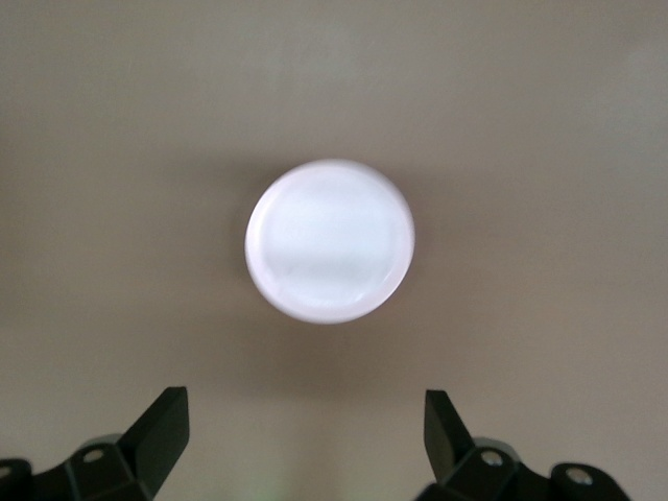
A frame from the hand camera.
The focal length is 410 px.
distance camera pixel (276, 37)
Answer in cm. Digits only. -> 39.7
Need to know if pixel (189, 452) is further from the camera than pixel (476, 188). Yes or no? -> yes
Estimate, in the real 3D scene, the distance from pixel (130, 385) to pixel (276, 294). Answer in cm. Digits only. -> 22.9
Work out how far pixel (130, 385) is from the camera's viewpoint. Answer in cm. Digits only. -> 51.0
Estimate the camera's range to pixel (181, 355). Answer in cm. Digits only. -> 50.0
